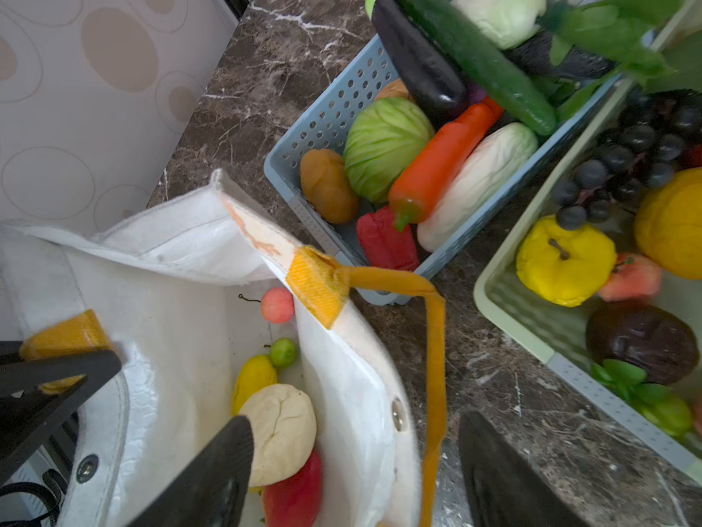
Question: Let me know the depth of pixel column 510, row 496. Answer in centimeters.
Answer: The camera is 6.4 cm from pixel column 510, row 496.

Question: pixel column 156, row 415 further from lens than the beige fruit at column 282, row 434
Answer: No

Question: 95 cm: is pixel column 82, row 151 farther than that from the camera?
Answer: No

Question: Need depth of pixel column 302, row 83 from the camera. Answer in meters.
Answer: It's 0.452 m away.

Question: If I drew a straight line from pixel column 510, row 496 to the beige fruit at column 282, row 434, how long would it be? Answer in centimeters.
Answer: Roughly 22.4 cm in a straight line.

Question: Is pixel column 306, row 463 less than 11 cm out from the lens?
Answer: No

